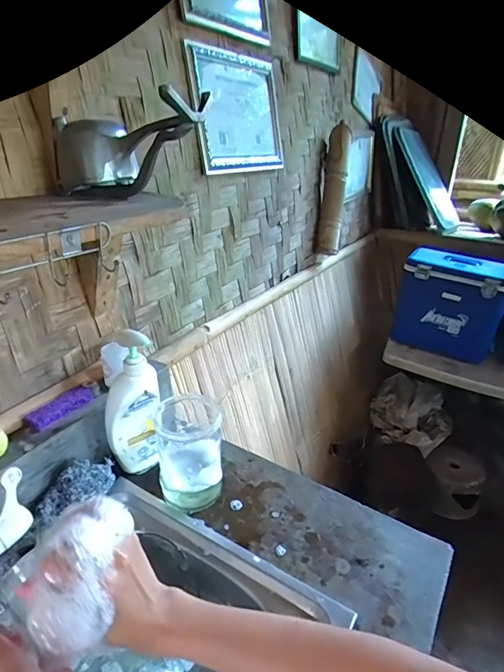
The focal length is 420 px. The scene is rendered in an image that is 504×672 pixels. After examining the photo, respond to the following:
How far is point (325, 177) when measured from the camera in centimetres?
148.2

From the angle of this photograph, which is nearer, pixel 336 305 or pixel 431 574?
pixel 431 574

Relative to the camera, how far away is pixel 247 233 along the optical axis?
3.644 ft

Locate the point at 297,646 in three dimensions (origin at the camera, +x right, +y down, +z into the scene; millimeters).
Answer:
(34, 235, 313)

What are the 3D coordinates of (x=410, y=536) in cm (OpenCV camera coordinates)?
(22.7, 28.9, 59.7)

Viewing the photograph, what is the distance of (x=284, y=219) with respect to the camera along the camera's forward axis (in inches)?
49.81

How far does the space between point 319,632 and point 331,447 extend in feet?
4.034

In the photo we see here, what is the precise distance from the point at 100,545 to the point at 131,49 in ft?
2.628

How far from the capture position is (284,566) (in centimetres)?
55.1

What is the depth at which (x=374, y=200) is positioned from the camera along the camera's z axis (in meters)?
1.887

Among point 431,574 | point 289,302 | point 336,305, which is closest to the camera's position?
point 431,574

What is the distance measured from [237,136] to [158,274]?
16.49 inches

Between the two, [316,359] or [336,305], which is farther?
[336,305]

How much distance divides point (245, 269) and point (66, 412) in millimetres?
623

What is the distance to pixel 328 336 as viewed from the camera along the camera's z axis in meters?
1.553

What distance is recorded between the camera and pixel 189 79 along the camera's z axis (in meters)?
0.874

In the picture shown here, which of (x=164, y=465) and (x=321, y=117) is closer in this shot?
(x=164, y=465)

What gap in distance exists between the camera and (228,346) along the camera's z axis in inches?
41.87

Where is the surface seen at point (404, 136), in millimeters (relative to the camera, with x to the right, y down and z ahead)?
(706, -925, 1920)

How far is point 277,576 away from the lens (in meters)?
0.526

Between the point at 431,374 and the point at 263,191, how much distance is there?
35.42 inches

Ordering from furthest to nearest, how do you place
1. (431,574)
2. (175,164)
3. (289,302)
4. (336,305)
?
(336,305) > (289,302) > (175,164) > (431,574)

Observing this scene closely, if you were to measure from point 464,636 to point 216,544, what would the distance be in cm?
117.7
